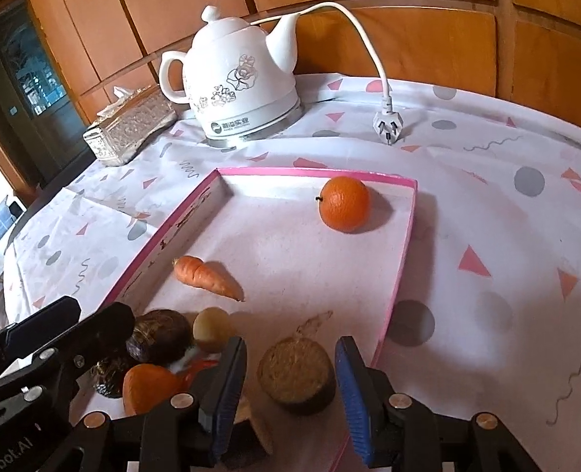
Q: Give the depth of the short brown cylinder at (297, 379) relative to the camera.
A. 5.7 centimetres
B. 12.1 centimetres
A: B. 12.1 centimetres
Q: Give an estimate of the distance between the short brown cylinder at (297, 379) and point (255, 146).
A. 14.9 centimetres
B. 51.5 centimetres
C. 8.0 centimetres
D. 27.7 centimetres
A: D. 27.7 centimetres
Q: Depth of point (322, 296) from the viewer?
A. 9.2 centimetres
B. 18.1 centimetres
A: B. 18.1 centimetres
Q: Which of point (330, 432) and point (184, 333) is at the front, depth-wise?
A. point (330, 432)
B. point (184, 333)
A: A. point (330, 432)
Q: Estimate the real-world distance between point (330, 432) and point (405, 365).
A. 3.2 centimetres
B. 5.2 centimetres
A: B. 5.2 centimetres
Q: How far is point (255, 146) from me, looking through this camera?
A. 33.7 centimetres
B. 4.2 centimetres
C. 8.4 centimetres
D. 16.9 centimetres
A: A. 33.7 centimetres
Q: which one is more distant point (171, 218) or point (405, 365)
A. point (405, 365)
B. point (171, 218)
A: B. point (171, 218)
